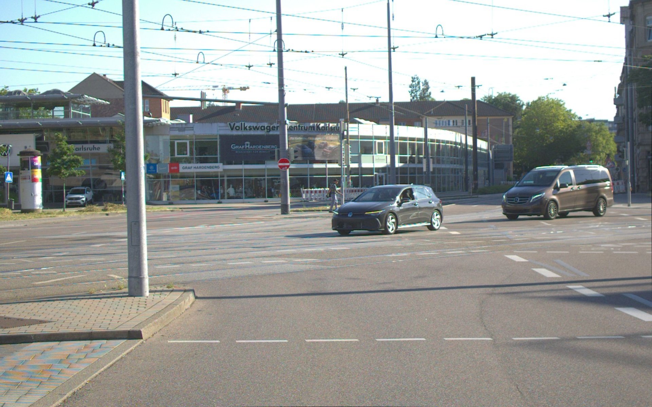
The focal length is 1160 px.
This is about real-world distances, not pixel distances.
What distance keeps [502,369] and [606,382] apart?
1.01 metres

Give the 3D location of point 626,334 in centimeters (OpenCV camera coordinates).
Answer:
(328, 146, 1263)

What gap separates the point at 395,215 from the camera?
1329 inches

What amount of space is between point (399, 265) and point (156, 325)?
32.3 feet

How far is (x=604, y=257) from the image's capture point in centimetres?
2322

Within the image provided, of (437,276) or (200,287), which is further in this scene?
(437,276)

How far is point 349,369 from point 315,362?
0.51 meters

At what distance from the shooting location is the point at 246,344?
37.6ft

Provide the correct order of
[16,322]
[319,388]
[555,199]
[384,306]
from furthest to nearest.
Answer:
1. [555,199]
2. [384,306]
3. [16,322]
4. [319,388]

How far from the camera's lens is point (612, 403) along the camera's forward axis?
8.45 metres

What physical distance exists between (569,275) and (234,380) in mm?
11384

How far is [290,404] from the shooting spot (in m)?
8.28

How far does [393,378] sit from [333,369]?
76 centimetres

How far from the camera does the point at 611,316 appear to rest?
14.1 meters

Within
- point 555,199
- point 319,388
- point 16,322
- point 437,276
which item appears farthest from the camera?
point 555,199

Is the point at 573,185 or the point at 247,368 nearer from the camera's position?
the point at 247,368

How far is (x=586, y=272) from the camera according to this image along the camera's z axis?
20225 mm

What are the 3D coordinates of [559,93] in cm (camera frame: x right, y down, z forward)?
(1160, -518, 5728)

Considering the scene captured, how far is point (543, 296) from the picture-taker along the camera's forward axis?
54.1 feet

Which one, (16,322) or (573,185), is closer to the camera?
(16,322)

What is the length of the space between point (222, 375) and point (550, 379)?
106 inches

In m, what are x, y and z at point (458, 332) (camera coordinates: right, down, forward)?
(1.45, 1.42, 12.47)

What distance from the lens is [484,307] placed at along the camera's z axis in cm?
1511
